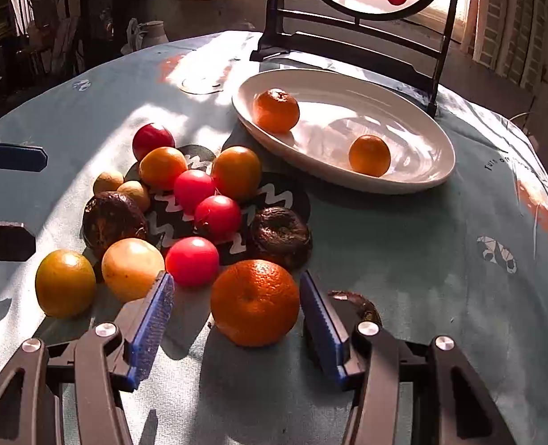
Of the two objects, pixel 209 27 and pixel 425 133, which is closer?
pixel 425 133

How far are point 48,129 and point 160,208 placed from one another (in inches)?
9.60

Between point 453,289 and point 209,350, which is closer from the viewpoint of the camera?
point 209,350

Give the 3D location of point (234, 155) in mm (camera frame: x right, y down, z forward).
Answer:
(-28, -49, 192)

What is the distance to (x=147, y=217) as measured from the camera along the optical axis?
18.9cm

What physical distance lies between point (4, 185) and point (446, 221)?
1.453ft

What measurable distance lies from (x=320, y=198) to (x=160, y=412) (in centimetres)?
18.5

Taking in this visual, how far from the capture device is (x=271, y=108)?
0.241 metres

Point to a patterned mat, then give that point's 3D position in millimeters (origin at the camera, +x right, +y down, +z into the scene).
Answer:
[278, 193], at (4, -22, 215)

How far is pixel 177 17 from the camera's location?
1.125m

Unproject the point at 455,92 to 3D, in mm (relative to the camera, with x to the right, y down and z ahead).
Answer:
(733, -484, 813)

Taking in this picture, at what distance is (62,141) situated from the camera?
242mm

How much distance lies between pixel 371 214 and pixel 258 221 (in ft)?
0.321

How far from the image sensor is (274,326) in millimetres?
121

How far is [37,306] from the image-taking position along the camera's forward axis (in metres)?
0.121

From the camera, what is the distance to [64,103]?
30.1cm

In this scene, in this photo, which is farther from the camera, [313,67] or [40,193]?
[313,67]

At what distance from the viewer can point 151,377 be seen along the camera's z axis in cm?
11.5

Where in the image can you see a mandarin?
(255,301)
